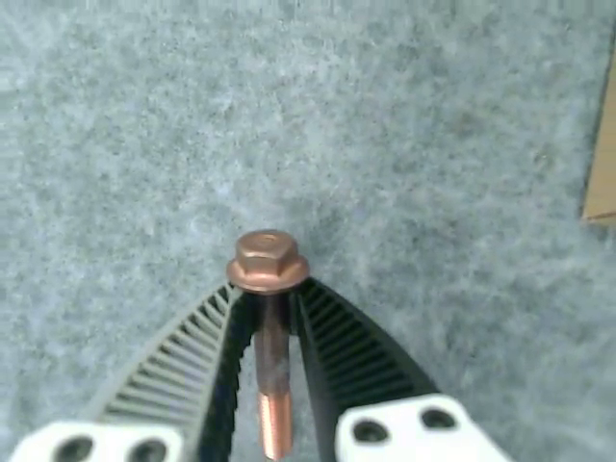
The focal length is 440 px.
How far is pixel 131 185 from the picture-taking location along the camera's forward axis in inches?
5.82

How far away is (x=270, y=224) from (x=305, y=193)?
0.016 meters

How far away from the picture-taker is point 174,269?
0.487ft

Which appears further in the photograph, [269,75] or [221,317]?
[269,75]

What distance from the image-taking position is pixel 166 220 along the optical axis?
0.148 m

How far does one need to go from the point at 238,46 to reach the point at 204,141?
35mm

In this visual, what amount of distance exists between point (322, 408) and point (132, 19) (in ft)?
0.452

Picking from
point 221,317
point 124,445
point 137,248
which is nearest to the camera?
point 124,445

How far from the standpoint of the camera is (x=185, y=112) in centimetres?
14.9

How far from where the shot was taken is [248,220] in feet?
0.487

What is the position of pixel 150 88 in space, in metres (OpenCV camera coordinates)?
(-0.051, -0.048, 0.148)

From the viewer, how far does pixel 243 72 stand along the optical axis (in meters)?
0.149

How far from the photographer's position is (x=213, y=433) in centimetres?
8.0

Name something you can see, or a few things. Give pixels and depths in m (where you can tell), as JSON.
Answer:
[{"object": "copper bolt", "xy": [268, 262], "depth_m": 0.106}, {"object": "box", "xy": [602, 173]}]

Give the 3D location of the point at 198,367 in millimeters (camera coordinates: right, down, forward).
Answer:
(-21, 28, 89)

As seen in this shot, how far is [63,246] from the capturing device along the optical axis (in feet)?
0.484

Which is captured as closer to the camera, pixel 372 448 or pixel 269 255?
pixel 372 448

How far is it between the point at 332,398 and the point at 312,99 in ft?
0.334
